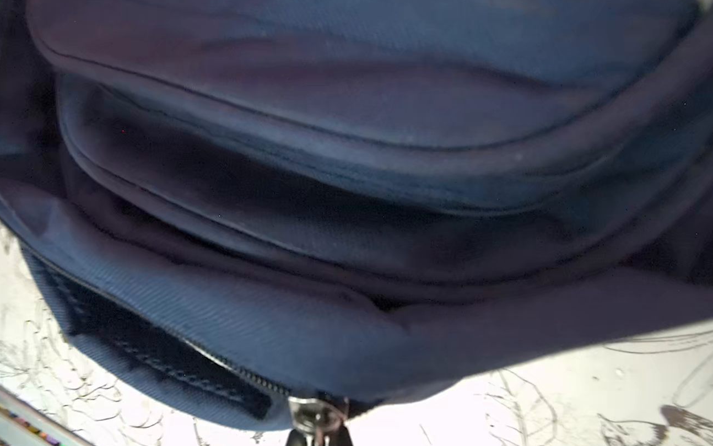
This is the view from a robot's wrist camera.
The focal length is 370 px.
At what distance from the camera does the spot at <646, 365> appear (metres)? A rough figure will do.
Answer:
0.19 m.
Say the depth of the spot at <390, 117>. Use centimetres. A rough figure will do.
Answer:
8 cm.
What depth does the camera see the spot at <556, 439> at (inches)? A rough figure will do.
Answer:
8 in.
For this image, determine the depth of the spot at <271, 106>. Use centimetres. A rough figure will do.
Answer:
9 cm.
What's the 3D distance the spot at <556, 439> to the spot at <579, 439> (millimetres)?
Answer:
10 mm.
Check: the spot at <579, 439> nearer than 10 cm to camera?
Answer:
Nope.
